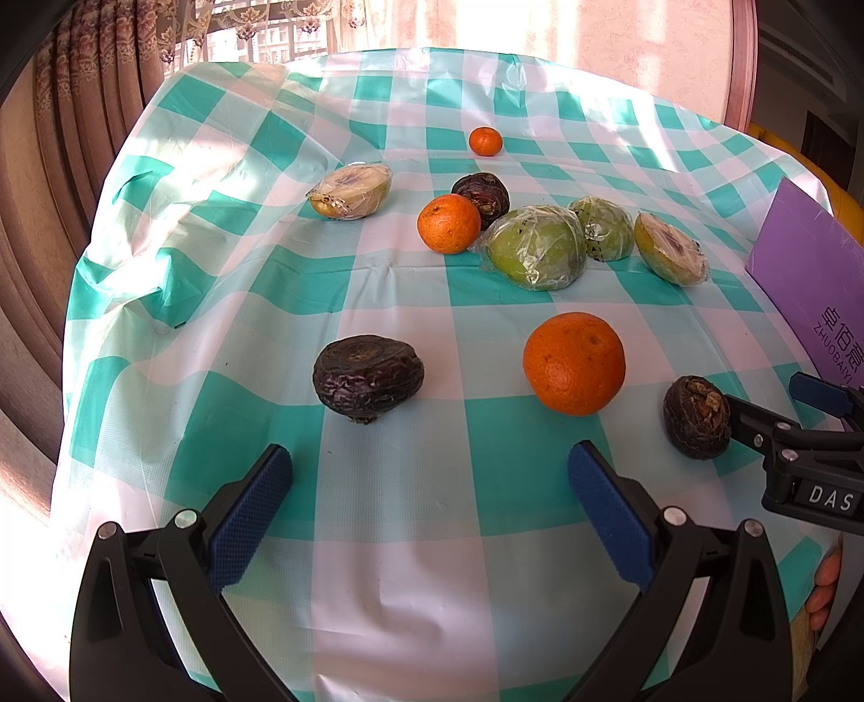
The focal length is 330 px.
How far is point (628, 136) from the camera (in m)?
0.408
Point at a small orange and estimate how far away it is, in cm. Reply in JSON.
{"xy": [574, 366], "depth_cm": 10.7}
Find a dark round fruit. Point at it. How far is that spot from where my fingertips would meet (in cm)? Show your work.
Where the fingertips would meet: pixel (430, 442), depth ≈ 13.1 cm
Dark round fruit: pixel (361, 376), depth ≈ 10.9 cm
Forward = object depth - fingertip depth = 10.9 - 13.1 = -2.2 cm
Right of the fingertips ≈ -2.3 cm
Down from the fingertips ≈ -2.8 cm
Distance = √(forward² + right² + down²) = √((-2.2)² + (-2.3)² + (-2.8)²) = 4.2 cm
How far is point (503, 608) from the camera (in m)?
0.079
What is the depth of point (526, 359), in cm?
12.1
